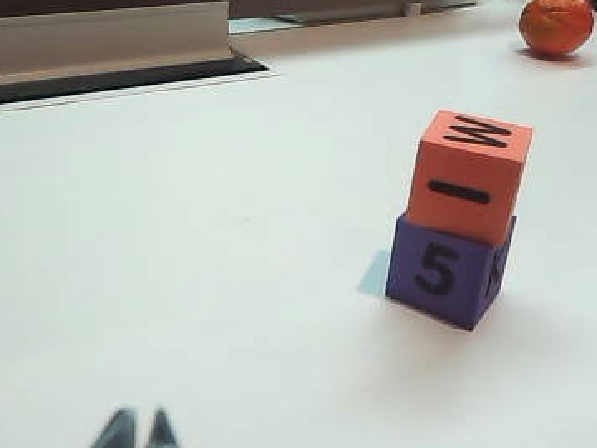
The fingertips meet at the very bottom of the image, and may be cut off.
Input: Is the orange-red block @ <471, 156> less than 20 inches from where the fingers end?
[A] No [B] Yes
Output: [B]
Input: Robot, how far forward along the approach axis is the purple block @ <445, 276> from your fingertips?
[A] 20.6 inches [B] 10.1 inches [C] 14.4 inches [D] 29.4 inches
Output: [B]
